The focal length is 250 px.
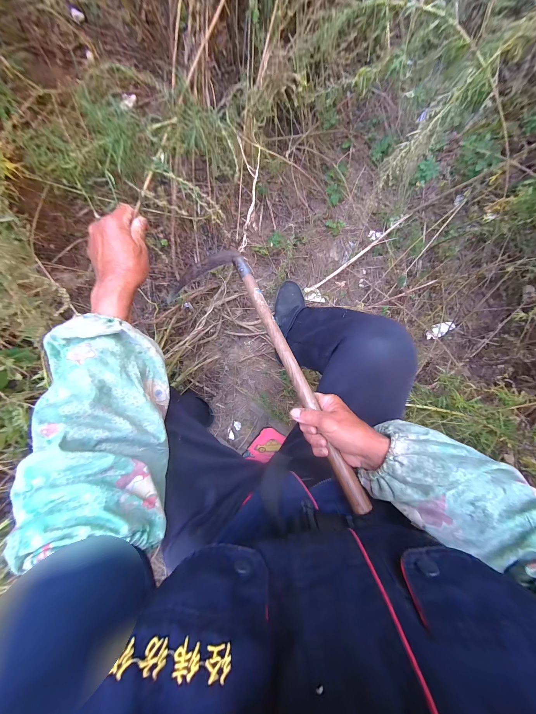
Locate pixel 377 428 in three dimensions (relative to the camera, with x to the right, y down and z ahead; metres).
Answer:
(0.168, 0.109, 0.383)

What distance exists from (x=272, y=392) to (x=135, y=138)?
2.324ft

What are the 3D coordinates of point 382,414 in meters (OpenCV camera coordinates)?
(0.187, 0.094, 0.406)

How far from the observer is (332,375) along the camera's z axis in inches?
17.33

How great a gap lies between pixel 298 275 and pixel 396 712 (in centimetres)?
85.5

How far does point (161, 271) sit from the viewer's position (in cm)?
77.1

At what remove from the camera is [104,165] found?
36.4cm

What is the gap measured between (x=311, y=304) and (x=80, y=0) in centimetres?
104.6

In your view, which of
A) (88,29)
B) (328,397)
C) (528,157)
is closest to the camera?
(328,397)

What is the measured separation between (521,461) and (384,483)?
1.488 ft

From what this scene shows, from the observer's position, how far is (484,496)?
289 millimetres

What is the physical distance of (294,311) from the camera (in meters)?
0.725

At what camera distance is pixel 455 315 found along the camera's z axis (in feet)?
2.926

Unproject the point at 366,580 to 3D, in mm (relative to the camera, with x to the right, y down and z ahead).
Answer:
(70, 160, 178)

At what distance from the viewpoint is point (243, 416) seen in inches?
34.20

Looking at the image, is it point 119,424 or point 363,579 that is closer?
point 363,579

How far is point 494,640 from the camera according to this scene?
0.162 metres

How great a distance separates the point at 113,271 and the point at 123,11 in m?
0.965

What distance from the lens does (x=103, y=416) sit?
0.282 meters

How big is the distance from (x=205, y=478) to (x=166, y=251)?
656mm

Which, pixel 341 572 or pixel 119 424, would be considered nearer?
pixel 341 572

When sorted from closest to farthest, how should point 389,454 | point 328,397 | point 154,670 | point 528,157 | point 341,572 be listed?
point 154,670, point 341,572, point 389,454, point 328,397, point 528,157

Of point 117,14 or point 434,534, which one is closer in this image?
point 434,534
